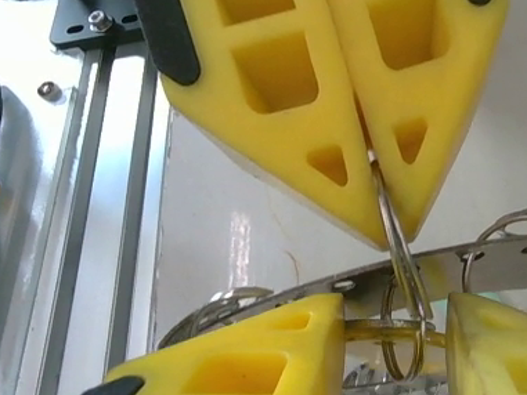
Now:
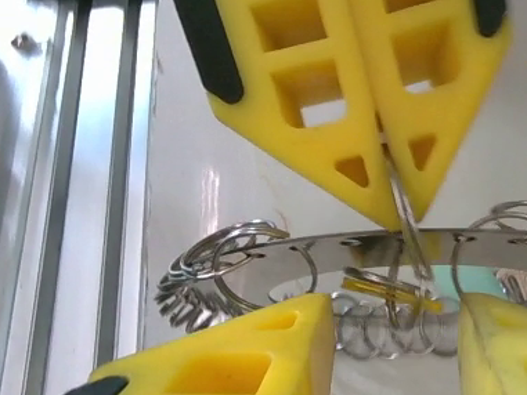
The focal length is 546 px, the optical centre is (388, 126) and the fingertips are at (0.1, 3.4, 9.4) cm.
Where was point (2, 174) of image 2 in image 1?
[21, 218]
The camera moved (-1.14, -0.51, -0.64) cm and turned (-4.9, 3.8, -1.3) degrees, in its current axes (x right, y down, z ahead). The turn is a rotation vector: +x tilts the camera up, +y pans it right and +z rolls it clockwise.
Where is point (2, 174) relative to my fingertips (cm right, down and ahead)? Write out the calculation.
Match in image 1: (21, 218)
Lens distortion: small
With the camera's turn undone = (21, 218) rotated by (4.9, -3.8, 1.3) degrees = (-31, 165)
Parallax in x = -31 - 2 = -33 px
Pixels from centre = -31 - 388 = -419 px
Depth = (focal length * move right - pixels from centre * move ahead) / parallax = (546 * (-1.14) - (-419) * (-0.64)) / (-33) = (-622.44 - 268.16) / (-33) = -890.6 / (-33) = 27.0 cm
Right of the camera ≈ -19.4 cm
Down from the camera ≈ 2.4 cm
From the fingertips = (right, down, depth) - fingertips = (-19.4, 2.4, 27.0) - (0.1, 3.4, 9.4) = (-19.5, -1.0, 17.6) cm
Between the fingers? no
